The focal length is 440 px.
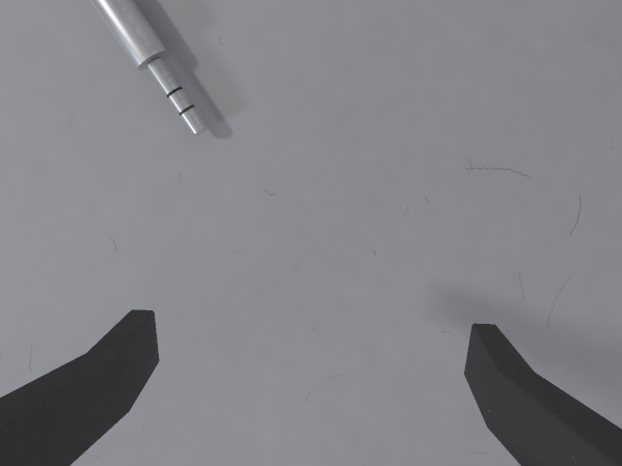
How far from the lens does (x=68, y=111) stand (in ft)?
0.571

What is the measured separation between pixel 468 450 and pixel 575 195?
0.130m

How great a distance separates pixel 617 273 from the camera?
0.574 ft

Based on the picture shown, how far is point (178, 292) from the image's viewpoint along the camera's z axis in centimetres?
19.9

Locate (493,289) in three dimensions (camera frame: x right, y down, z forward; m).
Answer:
(0.076, 0.023, 0.183)

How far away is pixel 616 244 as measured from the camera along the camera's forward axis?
6.72 inches

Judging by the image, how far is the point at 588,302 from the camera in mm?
181

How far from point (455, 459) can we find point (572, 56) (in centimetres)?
18.4

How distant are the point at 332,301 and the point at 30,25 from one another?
0.519 feet

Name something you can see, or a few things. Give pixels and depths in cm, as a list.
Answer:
- plug (129, 26): 14.9 cm

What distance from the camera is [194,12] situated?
0.513 feet

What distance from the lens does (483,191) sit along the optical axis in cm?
16.9

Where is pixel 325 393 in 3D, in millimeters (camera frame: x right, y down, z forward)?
(7, 75, 210)

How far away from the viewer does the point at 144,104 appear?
0.170 meters

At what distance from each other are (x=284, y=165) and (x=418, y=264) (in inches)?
2.69
